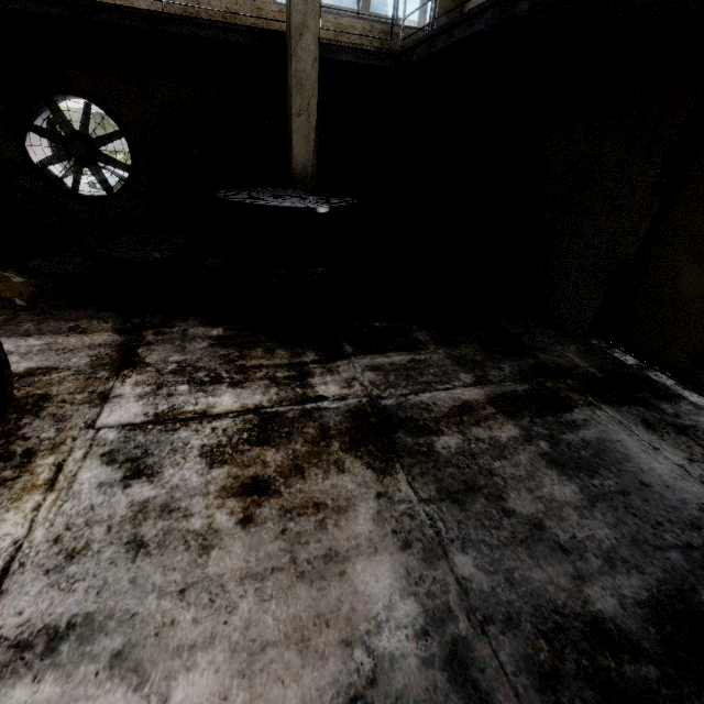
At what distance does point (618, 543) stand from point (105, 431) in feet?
14.8

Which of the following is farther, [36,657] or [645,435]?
[645,435]

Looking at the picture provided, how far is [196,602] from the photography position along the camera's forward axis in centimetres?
217

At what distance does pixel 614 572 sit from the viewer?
8.26ft

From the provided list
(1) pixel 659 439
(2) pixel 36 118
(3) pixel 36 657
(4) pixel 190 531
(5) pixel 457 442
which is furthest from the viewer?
(2) pixel 36 118

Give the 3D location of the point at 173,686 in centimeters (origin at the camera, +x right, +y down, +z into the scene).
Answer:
(-93, 175, 183)

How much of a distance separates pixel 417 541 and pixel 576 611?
1.06 metres

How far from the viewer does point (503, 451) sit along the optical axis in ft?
11.4

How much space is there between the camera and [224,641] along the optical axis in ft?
6.61

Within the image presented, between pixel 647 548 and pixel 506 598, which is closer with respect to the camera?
pixel 506 598

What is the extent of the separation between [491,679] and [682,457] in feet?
10.4

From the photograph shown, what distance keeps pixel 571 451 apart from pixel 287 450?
283cm

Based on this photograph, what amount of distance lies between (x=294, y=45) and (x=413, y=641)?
7.40 m

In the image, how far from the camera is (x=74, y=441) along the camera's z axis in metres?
3.21

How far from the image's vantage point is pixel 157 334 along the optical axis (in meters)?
5.00

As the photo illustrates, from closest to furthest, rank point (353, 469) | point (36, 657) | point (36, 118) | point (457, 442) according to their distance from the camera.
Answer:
point (36, 657) → point (353, 469) → point (457, 442) → point (36, 118)

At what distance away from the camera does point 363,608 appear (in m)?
2.21

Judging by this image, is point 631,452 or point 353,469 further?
point 631,452

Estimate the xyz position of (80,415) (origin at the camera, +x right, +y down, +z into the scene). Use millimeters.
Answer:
(-2702, 630, 3508)

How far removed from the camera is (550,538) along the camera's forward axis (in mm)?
2713

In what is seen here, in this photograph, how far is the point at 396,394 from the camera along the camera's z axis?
13.7 feet

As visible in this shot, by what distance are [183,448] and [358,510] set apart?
170 cm

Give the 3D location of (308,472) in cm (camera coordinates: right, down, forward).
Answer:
(-38, 106, 310)
